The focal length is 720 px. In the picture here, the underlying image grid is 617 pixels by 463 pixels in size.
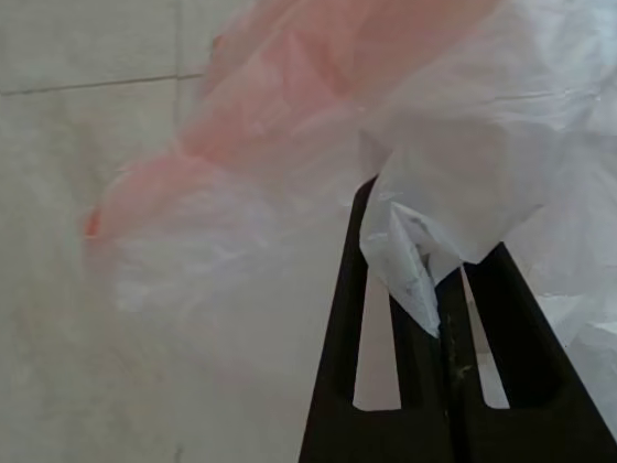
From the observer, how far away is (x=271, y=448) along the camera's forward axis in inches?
25.15

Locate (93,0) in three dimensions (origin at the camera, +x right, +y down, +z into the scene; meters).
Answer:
(-0.246, -0.265, 0.834)

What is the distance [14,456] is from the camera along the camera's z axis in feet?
2.180

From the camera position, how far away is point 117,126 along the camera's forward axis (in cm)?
77.8

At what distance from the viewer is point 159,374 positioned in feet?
2.222

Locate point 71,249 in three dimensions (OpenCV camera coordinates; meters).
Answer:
(-0.237, 0.018, 0.734)

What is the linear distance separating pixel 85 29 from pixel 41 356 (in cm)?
36.9

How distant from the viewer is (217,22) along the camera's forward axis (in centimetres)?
81.3

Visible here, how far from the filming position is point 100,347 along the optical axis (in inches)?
27.31

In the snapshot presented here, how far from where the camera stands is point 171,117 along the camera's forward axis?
773mm

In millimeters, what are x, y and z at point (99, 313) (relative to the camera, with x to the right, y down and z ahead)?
(-200, 79, 706)

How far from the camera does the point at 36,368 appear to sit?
692 millimetres

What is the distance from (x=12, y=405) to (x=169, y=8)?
1.487ft

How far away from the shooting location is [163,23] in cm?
81.7
